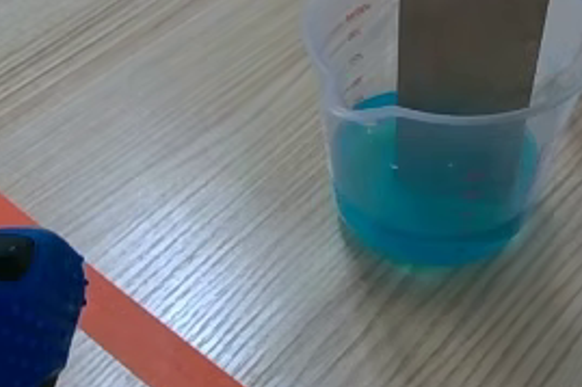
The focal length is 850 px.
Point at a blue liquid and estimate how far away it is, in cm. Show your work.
Pixel: (435, 199)
Edges: (337, 189), (529, 196)
Size in the image = √((529 - 337)² + (196 - 189)²) = 192 px
Actual size ≈ 6.7 cm
Distance from the camera = focal length × actual size / size in the image = 850 × 6.7 / 192 = 29.7 cm
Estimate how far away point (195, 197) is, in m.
0.333
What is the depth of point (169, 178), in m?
0.339
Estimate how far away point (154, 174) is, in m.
0.340
